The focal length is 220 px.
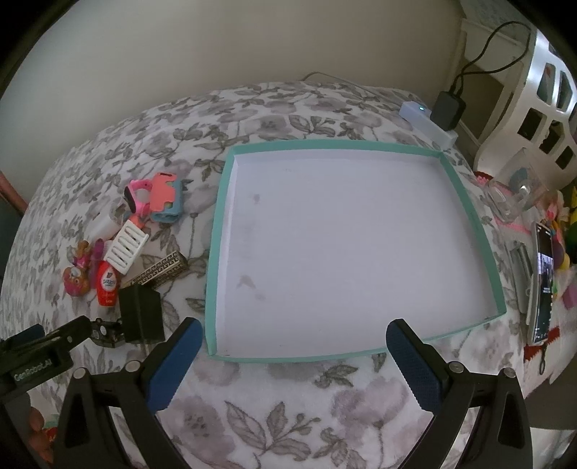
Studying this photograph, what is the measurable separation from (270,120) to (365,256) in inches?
10.15

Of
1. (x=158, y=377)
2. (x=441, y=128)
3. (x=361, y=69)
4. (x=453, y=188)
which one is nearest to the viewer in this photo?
(x=158, y=377)

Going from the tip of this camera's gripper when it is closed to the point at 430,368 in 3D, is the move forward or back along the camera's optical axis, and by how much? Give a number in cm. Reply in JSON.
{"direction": "back", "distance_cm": 6.8}

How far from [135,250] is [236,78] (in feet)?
1.52

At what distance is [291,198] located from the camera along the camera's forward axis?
0.779ft

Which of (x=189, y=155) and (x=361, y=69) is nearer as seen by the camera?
(x=189, y=155)

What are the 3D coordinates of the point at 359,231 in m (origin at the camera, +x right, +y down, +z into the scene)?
(0.068, -0.023, 0.217)

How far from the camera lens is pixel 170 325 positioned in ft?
0.61

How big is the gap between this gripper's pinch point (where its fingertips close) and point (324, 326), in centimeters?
6.3

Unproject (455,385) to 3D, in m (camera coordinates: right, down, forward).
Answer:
(0.056, 0.044, 0.050)

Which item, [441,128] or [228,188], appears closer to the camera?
[228,188]

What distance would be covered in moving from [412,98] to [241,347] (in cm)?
57.8

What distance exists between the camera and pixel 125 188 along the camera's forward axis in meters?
0.22

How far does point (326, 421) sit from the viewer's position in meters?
0.15

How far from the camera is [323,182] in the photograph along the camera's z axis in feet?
0.81

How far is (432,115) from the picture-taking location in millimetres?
268

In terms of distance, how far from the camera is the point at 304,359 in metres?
0.16

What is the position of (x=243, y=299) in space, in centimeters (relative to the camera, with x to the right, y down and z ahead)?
(-4.3, 4.1, 19.4)

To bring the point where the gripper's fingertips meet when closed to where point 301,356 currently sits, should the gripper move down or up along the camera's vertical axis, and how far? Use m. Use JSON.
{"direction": "down", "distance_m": 0.049}

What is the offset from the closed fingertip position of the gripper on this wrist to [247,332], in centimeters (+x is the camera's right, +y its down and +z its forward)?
(-3.9, 3.1, 5.2)

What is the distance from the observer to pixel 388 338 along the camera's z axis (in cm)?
9.8

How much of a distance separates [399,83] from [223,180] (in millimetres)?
518

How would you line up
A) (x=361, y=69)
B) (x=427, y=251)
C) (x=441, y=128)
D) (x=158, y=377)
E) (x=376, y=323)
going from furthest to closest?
(x=361, y=69), (x=441, y=128), (x=427, y=251), (x=376, y=323), (x=158, y=377)

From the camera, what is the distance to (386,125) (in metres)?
0.30

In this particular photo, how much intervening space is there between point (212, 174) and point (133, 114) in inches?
18.94

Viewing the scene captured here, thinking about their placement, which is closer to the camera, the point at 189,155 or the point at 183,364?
the point at 183,364

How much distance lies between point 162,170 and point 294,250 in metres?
0.24
